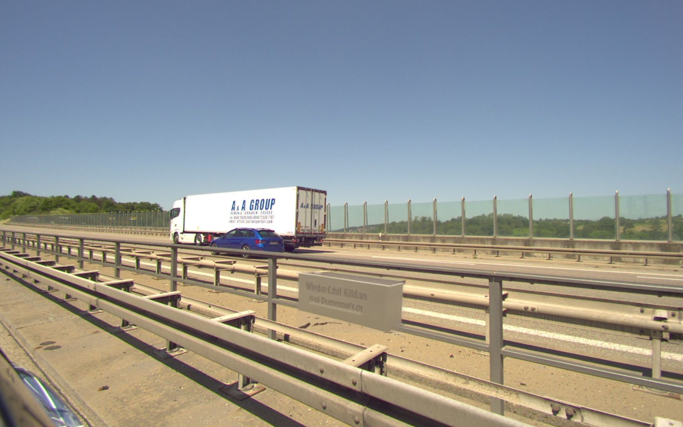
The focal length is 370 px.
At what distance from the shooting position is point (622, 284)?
34.8 feet

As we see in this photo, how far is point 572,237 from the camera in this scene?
65.5 feet

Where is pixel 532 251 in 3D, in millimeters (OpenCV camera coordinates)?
(10342, 1988, 19922)

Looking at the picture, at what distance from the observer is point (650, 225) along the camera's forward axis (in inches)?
702

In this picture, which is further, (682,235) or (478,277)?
(682,235)

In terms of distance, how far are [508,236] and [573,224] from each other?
11.0 ft

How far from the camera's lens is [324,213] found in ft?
66.5

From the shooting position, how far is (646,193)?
1791cm

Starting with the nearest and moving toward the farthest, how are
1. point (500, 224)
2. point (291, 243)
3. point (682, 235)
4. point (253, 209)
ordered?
point (291, 243) < point (682, 235) < point (500, 224) < point (253, 209)

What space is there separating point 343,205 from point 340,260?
14.4 ft

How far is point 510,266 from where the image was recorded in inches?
665

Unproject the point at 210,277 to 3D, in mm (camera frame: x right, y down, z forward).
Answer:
(-3717, 1757, 10280)

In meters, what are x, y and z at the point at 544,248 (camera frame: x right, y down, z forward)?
(10.76, 1.78, 19.53)

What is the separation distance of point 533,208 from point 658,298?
44.4 ft

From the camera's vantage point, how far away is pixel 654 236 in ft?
58.3

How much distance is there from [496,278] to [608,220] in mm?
11631

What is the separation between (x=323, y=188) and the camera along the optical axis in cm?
2042

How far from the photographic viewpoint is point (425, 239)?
2537 cm

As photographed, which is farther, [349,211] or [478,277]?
[349,211]

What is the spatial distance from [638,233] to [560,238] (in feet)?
11.0

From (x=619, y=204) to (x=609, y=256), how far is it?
2.60m

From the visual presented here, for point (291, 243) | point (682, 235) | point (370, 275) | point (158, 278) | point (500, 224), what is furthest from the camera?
point (500, 224)

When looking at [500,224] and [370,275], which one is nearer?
[370,275]
